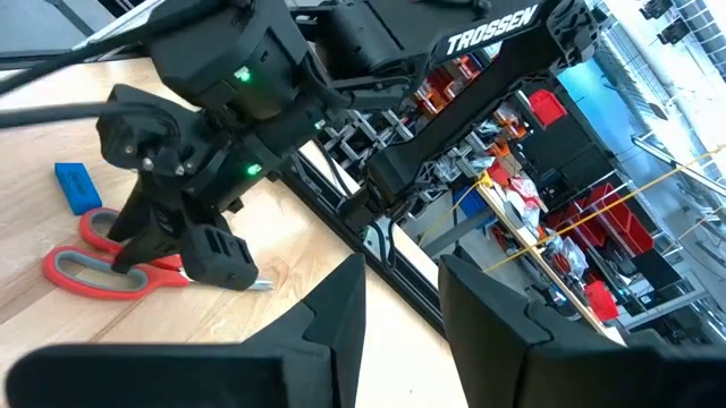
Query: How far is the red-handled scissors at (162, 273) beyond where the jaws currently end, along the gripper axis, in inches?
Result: 7 inches.
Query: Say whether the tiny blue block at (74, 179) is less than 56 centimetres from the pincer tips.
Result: Yes.
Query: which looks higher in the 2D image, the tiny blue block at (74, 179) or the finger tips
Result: The tiny blue block at (74, 179).
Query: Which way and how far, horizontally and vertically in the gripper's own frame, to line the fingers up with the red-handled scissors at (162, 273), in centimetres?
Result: Left 19 centimetres, down 11 centimetres.
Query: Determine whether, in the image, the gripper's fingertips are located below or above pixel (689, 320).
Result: Above.
